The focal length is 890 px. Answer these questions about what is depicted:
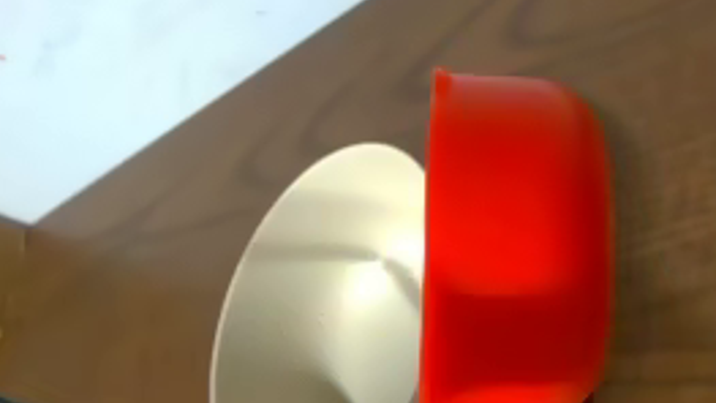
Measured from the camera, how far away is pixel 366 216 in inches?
17.52

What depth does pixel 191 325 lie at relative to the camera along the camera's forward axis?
0.708 metres

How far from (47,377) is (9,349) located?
14.6 cm

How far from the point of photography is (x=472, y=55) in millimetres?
549

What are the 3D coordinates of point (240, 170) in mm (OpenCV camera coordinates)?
(-94, -25, 740)

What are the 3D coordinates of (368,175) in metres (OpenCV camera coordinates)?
(0.006, -0.012, 0.422)

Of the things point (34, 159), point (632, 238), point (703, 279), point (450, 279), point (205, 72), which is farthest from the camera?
point (34, 159)

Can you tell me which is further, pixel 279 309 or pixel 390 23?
pixel 390 23

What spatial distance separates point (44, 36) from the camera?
0.773 meters

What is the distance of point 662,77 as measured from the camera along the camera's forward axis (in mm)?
423

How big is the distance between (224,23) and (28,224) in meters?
0.533

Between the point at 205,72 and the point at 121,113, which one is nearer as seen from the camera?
the point at 205,72

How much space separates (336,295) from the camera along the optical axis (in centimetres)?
46.9

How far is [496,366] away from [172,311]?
0.673m

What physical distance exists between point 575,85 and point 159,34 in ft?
1.320

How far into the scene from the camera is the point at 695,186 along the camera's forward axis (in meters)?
0.386

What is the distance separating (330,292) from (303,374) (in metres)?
0.045

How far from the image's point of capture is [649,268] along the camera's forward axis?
38.9 cm

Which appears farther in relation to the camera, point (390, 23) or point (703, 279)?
point (390, 23)

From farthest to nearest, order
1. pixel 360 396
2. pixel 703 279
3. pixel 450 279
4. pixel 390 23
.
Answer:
pixel 390 23
pixel 360 396
pixel 703 279
pixel 450 279

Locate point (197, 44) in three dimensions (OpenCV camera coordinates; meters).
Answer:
(-0.131, -0.129, 0.755)

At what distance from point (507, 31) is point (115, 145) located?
520 mm

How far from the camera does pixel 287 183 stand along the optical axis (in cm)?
67.1
